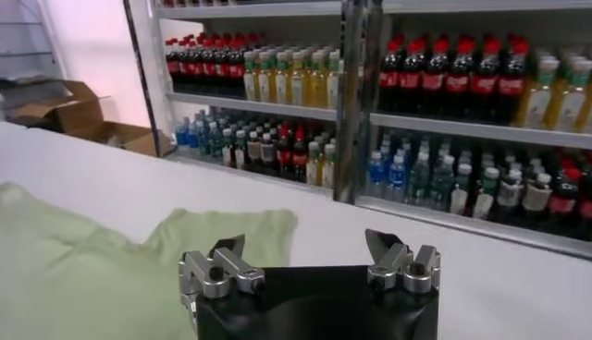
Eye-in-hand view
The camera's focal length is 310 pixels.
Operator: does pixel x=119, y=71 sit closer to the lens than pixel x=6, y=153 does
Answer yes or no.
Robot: No
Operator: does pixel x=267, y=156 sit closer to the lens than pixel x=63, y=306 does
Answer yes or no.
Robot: No
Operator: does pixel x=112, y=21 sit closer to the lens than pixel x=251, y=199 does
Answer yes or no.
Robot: No
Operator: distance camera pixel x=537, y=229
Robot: 981 mm
